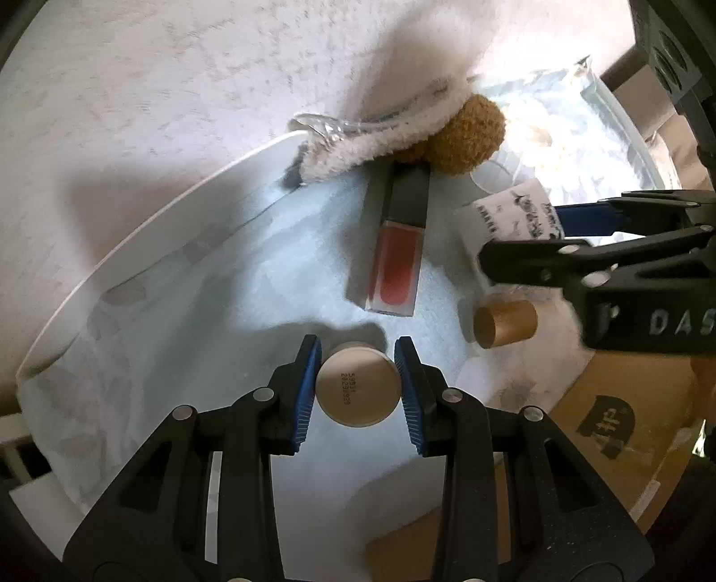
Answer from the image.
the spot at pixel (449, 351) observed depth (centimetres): 14.7
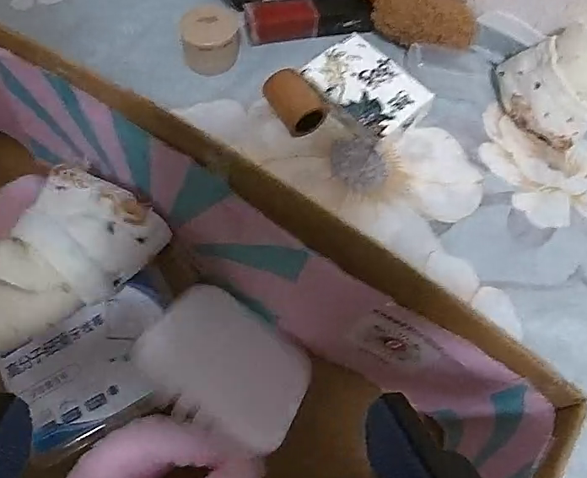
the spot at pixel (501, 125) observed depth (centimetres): 28.3
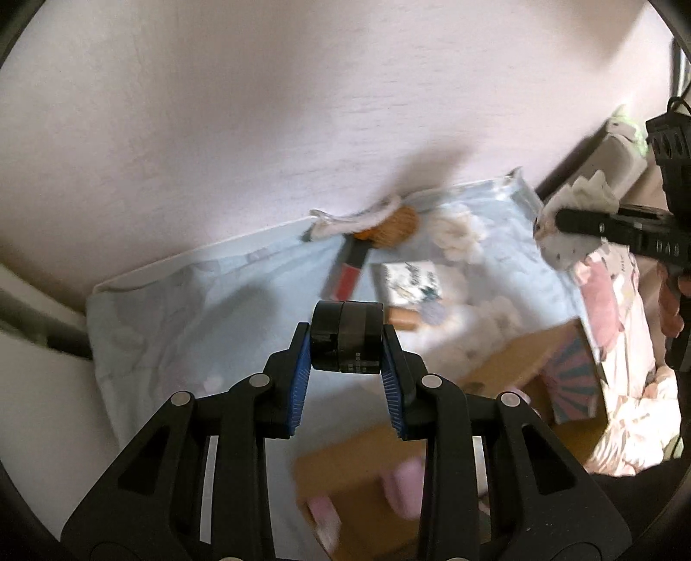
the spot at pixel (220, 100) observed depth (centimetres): 11.4
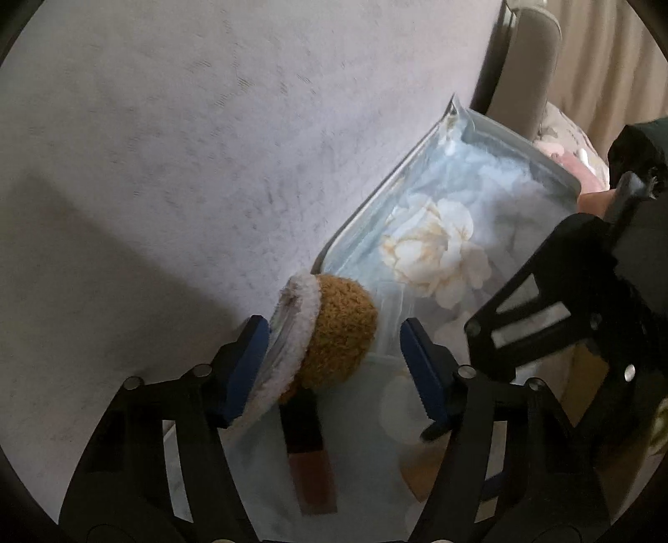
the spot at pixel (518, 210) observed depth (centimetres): 21.8
